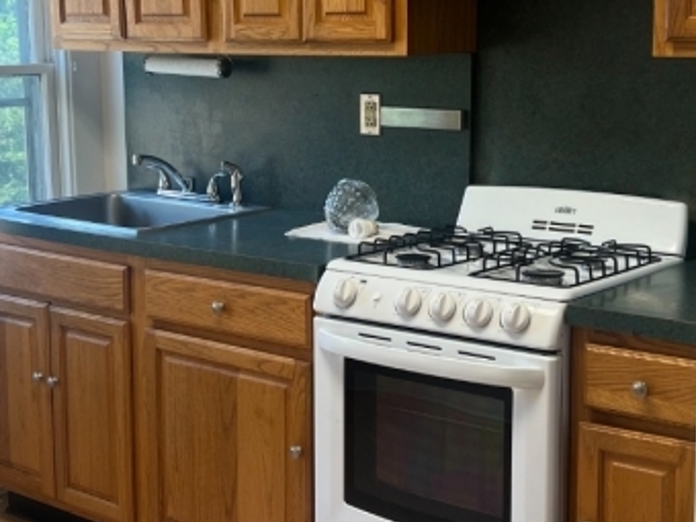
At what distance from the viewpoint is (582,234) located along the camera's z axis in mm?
2816

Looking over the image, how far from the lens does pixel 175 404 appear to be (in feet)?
9.89

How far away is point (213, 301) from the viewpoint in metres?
2.87

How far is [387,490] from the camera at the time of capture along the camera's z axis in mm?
2567

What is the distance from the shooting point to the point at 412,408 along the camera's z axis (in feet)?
8.23

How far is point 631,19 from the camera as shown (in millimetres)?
2742

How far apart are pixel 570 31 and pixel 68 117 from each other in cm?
187

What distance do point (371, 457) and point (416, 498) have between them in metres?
0.14

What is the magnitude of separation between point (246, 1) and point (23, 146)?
3.91 ft

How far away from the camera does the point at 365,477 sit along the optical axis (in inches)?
102

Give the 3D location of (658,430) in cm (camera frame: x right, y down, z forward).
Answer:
(59, 32, 219)

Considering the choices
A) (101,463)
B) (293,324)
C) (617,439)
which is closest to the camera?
(617,439)

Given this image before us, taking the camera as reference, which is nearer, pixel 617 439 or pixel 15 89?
pixel 617 439

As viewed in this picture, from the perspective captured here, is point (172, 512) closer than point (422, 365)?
No

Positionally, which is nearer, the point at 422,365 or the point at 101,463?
the point at 422,365

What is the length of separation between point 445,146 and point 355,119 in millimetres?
335

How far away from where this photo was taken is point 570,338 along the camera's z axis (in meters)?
2.26

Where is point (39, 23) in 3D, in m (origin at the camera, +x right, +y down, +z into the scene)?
(-1.04, -0.80, 3.86)

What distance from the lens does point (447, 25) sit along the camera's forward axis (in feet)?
9.54

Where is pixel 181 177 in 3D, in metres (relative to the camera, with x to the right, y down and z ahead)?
(-0.55, -0.28, 3.78)

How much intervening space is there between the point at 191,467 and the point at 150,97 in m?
1.43

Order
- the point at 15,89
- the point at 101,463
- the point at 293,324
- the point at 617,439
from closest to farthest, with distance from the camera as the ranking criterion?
the point at 617,439, the point at 293,324, the point at 101,463, the point at 15,89

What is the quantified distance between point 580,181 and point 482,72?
15.7 inches
